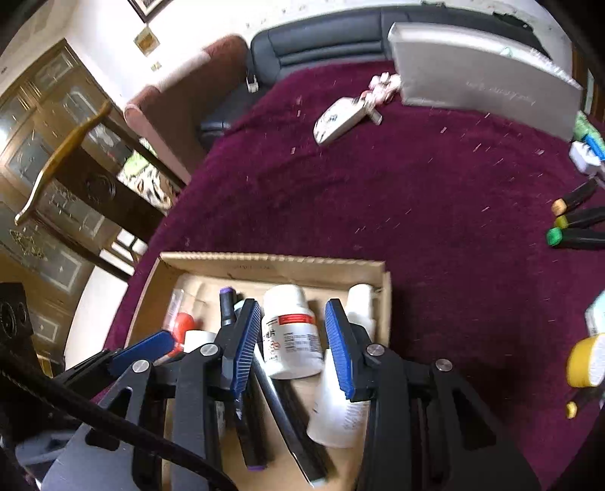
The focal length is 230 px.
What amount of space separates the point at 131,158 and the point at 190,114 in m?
1.527

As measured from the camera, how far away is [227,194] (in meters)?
0.257

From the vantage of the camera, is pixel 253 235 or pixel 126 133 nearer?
pixel 253 235

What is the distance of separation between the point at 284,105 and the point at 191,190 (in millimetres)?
193

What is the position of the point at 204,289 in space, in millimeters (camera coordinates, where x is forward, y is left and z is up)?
(194, 77, -36)

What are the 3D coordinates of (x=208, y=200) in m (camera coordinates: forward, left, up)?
(0.267, 0.101, 0.059)

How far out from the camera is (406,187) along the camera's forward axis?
0.582ft

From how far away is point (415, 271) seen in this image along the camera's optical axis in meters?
0.145

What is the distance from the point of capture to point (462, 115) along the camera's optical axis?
0.191 metres

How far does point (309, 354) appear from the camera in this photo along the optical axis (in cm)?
11.4

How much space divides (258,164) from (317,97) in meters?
0.156

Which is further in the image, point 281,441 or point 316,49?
point 316,49

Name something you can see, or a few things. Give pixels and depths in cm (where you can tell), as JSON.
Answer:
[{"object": "box", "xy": [264, 264], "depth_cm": 14.9}, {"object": "yellow roll", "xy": [586, 360]}, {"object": "red label", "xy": [296, 319], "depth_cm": 12.5}, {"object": "white squeeze bottle", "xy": [340, 415], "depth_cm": 8.9}]

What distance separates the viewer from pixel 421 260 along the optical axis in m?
0.147

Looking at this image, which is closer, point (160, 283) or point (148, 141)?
point (160, 283)

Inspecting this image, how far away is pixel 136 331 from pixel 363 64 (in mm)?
536

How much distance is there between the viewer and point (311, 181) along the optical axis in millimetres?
220

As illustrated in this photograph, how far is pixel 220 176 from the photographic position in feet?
0.921
